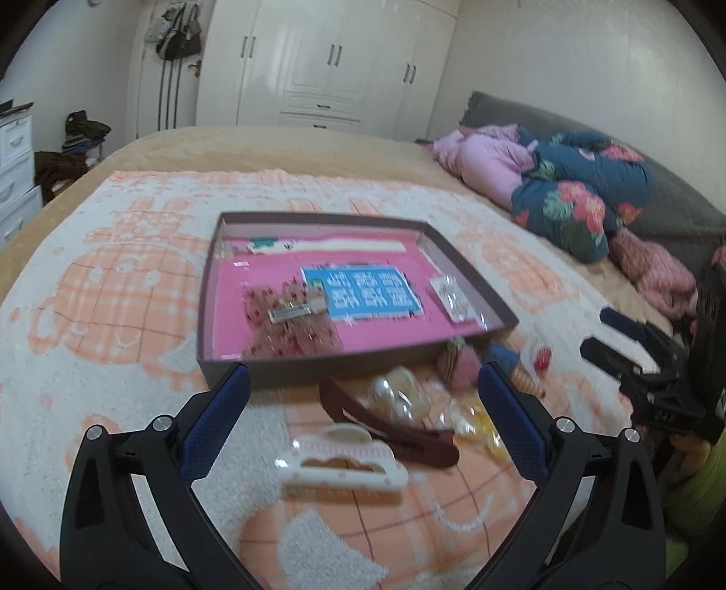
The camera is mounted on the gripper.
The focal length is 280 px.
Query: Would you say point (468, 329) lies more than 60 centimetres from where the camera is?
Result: no
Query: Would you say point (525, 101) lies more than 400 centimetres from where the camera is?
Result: no
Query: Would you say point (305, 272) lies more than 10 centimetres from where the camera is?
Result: yes
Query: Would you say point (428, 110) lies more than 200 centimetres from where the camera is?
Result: yes
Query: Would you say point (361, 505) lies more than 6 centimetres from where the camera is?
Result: yes
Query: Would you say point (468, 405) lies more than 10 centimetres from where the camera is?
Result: yes
